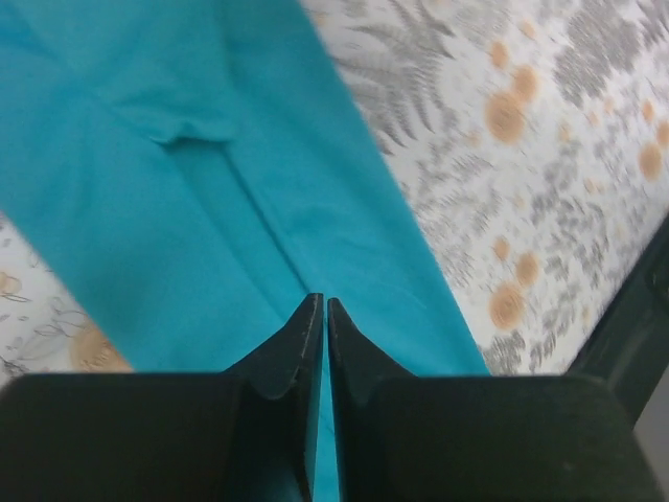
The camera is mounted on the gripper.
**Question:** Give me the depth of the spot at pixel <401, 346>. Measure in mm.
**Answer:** About 326 millimeters

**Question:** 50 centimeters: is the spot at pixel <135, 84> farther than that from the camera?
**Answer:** No

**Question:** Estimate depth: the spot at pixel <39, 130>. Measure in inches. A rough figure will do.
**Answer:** About 9 inches

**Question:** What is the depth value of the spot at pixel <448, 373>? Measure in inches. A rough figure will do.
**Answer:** About 14 inches

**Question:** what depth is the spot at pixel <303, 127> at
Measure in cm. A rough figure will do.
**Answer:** About 29 centimeters

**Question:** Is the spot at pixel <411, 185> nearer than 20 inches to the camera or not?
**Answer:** Yes

